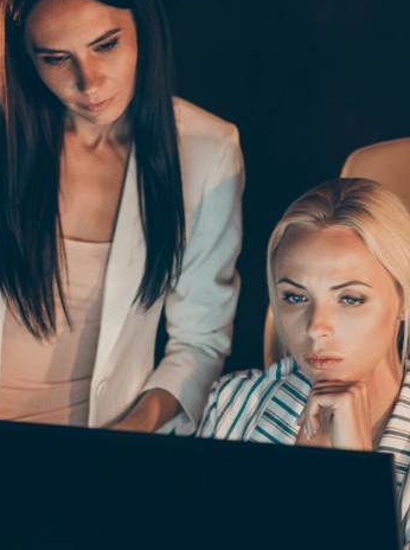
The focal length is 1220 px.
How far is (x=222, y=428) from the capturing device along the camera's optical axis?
116 inches

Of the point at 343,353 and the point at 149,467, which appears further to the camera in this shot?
the point at 343,353

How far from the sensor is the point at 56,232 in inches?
118

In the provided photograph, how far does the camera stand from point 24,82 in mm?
2974

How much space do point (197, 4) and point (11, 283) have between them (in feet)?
2.70

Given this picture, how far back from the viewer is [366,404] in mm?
2766

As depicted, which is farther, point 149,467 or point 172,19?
point 172,19

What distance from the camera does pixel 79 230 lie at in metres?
3.01

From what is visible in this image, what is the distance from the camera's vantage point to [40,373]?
9.88 ft

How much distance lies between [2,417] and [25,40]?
93 cm

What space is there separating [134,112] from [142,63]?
118 mm

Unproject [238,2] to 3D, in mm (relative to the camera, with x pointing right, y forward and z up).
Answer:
(81, 2933, 653)

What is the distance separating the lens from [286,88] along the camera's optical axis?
2935mm

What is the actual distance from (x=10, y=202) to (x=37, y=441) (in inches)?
39.4

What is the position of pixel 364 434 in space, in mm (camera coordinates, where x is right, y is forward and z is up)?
(356, 2722, -356)

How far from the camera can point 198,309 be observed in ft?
9.85

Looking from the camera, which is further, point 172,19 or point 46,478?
point 172,19

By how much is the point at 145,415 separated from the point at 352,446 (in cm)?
56

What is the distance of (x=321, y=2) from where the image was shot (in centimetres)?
292

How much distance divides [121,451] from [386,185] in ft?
3.59

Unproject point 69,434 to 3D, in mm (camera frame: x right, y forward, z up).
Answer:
(-238, 2133, -280)
